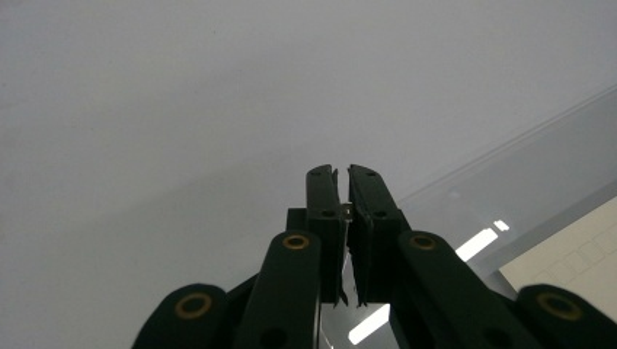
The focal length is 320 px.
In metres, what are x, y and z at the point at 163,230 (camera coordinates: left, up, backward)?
(0.076, -0.029, -0.166)

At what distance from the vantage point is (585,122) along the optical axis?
8.64 inches

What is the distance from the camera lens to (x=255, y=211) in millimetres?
174

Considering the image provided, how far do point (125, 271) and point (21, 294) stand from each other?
4.6cm

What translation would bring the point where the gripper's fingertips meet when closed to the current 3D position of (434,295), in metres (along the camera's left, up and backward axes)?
(-0.013, -0.014, 0.057)

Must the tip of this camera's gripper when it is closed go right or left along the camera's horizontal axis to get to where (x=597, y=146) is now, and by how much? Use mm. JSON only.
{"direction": "right", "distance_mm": 185}

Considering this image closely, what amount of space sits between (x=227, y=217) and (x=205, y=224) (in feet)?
0.039

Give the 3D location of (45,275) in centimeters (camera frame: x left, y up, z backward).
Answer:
(12.8, -4.9, -15.2)

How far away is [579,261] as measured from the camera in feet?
0.581

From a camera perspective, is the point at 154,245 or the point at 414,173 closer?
the point at 154,245

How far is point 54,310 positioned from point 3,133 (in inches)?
4.22

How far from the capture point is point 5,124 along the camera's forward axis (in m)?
0.180

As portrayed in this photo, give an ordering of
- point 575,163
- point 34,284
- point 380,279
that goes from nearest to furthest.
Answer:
1. point 380,279
2. point 34,284
3. point 575,163

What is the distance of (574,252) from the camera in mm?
179

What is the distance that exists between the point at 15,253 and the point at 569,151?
32.7 centimetres

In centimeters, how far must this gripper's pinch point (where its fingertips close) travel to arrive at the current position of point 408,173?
9.3

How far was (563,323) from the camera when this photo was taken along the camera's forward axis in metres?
0.053

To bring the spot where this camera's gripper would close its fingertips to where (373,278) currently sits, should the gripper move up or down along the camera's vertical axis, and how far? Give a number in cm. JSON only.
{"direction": "down", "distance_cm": 1.9}

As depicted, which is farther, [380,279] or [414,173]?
[414,173]

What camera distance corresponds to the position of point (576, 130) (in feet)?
0.710

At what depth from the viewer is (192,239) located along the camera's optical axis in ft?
0.541

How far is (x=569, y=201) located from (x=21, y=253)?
1.005 feet

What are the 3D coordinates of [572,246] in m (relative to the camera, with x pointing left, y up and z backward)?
(-0.152, -0.041, -0.181)

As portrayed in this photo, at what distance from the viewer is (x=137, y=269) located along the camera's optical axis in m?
0.157

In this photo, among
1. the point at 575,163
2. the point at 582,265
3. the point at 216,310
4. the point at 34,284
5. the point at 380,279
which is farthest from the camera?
the point at 575,163

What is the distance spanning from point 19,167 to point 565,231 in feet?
1.024
